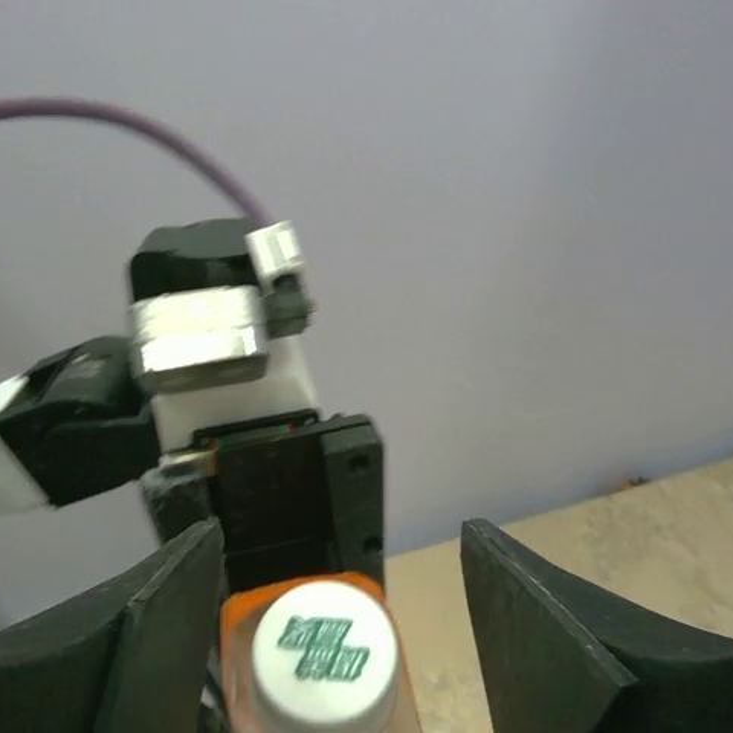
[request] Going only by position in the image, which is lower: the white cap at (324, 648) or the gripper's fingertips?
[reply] The white cap at (324, 648).
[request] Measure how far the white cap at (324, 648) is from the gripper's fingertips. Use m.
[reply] Roughly 0.023 metres.
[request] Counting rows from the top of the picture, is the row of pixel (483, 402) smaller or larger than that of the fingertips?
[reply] Smaller.
